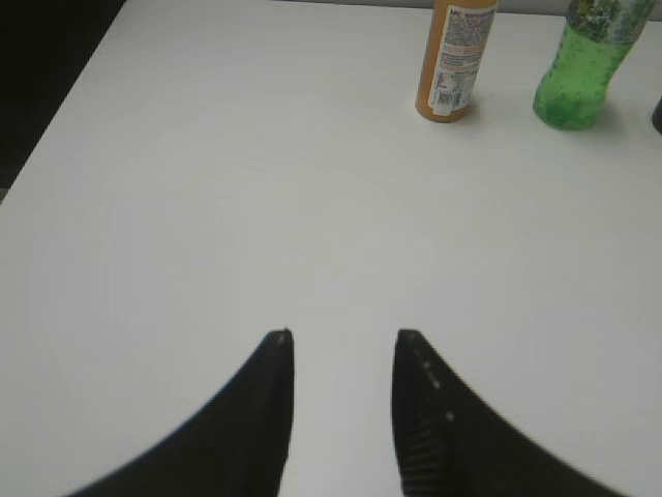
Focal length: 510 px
how about pixel (53, 162), is it farther than 0.83 m from the camera
Reply YES or NO. NO.
So how far away from us is pixel (68, 269) in this picture? Give it in m. 0.376 m.
Tell me the distance between the camera and pixel (171, 389). Give it in m. 0.322 m.
